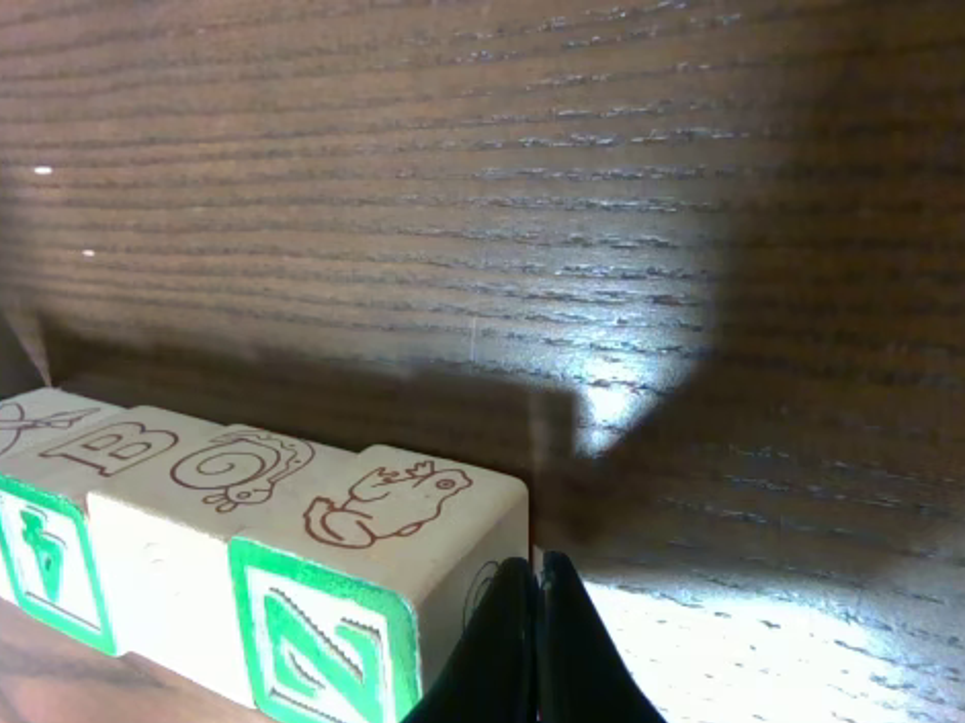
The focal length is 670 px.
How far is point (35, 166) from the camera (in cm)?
12.7
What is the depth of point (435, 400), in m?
0.102
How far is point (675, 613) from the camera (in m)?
0.095
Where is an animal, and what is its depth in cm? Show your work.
Pixel: (396, 498)
Endpoints: (306, 525), (470, 480)
Span in the image = √((470 - 306)² + (525 - 480)²) = 170 px
Physical span ≈ 2.4 cm
Depth = focal length × physical span / span in the image = 670 × 2.4 / 170 = 9.5 cm
